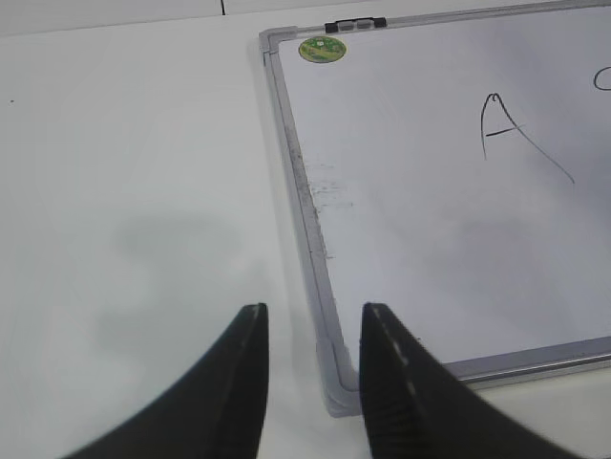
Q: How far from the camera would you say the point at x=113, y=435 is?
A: Roughly 6.6 cm from the viewpoint.
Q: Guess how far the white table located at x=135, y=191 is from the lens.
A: Depth: 41.7 cm.
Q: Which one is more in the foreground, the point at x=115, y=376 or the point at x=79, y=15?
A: The point at x=115, y=376 is closest.
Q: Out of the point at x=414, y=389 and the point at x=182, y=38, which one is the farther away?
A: The point at x=182, y=38 sits farther back.
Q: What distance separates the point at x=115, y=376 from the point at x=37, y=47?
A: Approximately 43.7 cm.
